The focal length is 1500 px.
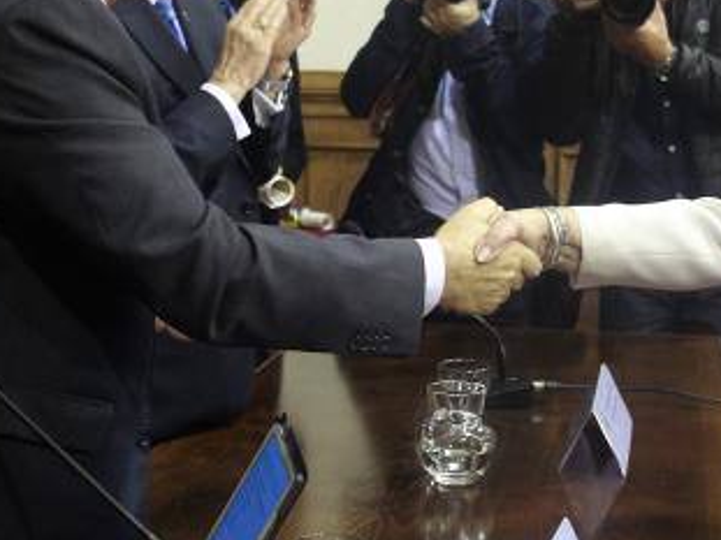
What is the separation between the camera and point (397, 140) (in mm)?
3171

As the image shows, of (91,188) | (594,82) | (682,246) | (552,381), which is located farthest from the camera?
(594,82)

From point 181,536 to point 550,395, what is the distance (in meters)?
0.78

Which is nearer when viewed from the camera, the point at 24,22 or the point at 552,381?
the point at 24,22

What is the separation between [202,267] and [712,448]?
0.84m

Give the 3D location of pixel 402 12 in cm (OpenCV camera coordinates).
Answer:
(9, -54, 314)

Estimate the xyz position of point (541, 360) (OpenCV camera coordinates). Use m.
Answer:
(0.30, 0.15, 2.44)

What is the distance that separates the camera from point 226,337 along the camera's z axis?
4.86ft

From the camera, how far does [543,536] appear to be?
63.6 inches

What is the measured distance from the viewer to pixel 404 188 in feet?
10.4

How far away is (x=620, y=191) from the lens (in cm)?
314

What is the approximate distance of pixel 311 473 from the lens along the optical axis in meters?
1.83

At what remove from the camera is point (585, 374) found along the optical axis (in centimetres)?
235

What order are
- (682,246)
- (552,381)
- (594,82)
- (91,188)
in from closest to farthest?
1. (91,188)
2. (682,246)
3. (552,381)
4. (594,82)

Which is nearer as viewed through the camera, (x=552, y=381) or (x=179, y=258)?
(x=179, y=258)

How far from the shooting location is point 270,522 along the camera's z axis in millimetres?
1343

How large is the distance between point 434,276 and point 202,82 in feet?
3.40

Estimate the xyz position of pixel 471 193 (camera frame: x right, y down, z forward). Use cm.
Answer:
(23, -16, 313)

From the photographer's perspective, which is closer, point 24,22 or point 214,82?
point 24,22

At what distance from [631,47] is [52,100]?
1.72 meters

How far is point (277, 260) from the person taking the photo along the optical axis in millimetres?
1499

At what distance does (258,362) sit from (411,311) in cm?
102

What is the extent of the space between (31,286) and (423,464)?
0.60 metres
